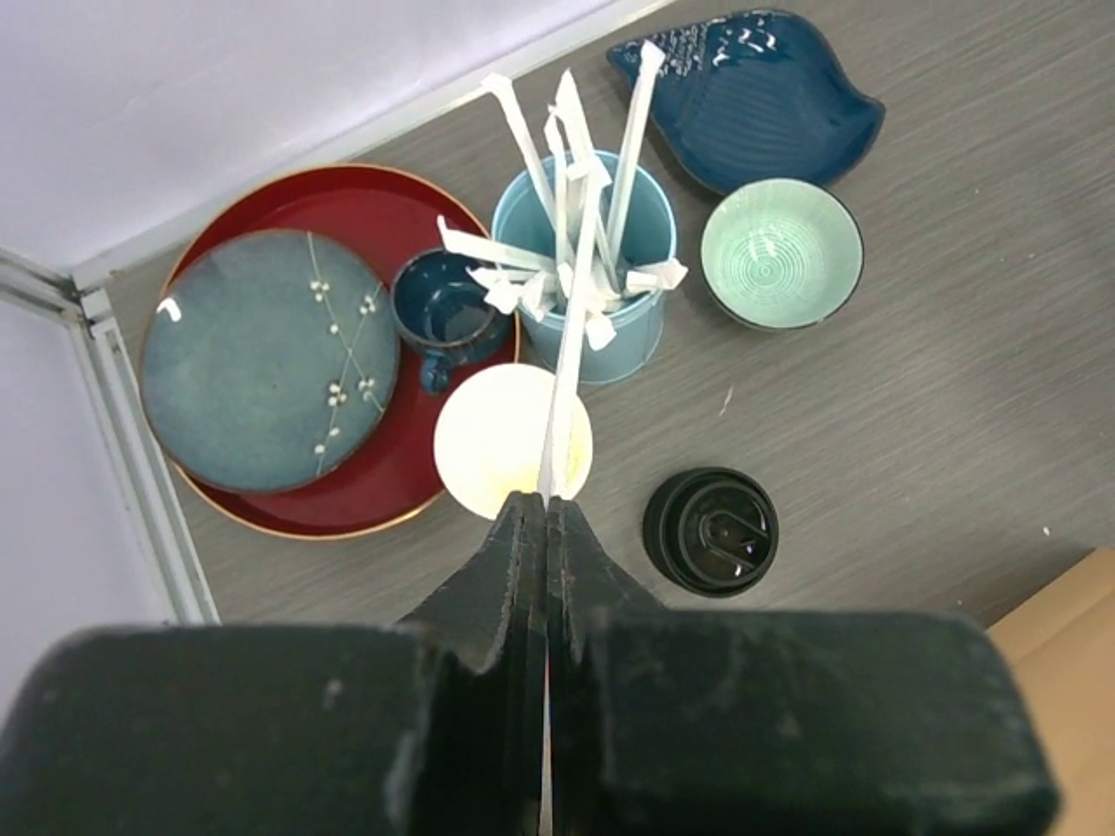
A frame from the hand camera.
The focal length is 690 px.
Grasp planning: width of the green bowl? Use a full sentence.
Answer: The green bowl is roughly 11.1cm across.
What's the range from the camera to the grey-blue plate? Use a full sentence.
Answer: By my estimate, the grey-blue plate is 54.2cm from the camera.
How far is the green bowl from me, looking through this camera? Use a full sentence.
Answer: From the viewpoint of this photo, the green bowl is 50.7cm away.
Tell me how far into the scene the red tray sits, measured from the camera. Use a full sentence.
Answer: The red tray has a depth from the camera of 57.0cm.
Depth to the dark blue mug, please. Use a full sentence.
Answer: The picture puts the dark blue mug at a depth of 53.8cm.
